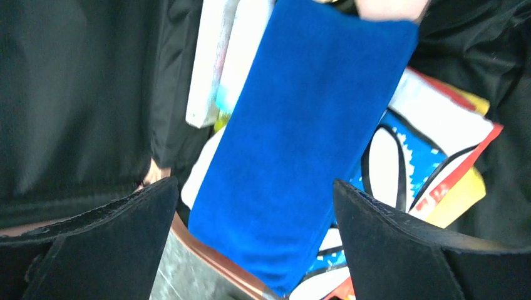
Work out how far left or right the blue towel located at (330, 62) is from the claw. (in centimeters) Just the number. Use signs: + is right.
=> +6.6
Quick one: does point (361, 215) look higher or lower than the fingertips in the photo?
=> lower
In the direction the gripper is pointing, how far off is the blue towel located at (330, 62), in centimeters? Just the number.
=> 14.1
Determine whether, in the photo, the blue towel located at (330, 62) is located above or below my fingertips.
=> above
